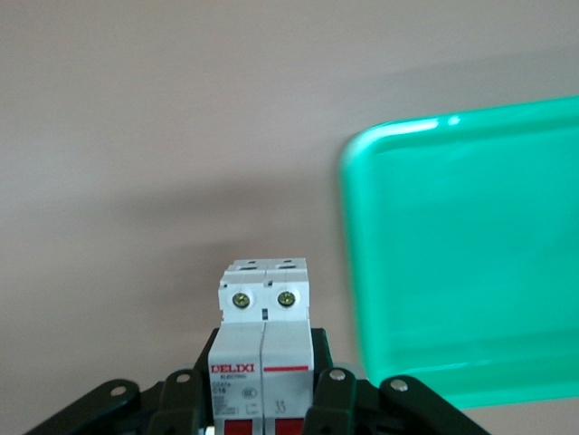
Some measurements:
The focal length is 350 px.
### Checking: how far is the spot at pixel x=418, y=352 from my camera right now, in millimetres?
roughly 341 mm

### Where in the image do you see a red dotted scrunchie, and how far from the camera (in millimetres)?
not in frame

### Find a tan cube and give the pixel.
no tan cube in view

### How far away from the viewer does the spot at pixel x=467, y=27 sit, in millimetres?
roughly 291 mm

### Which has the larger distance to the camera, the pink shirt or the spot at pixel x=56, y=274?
can't see any pink shirt

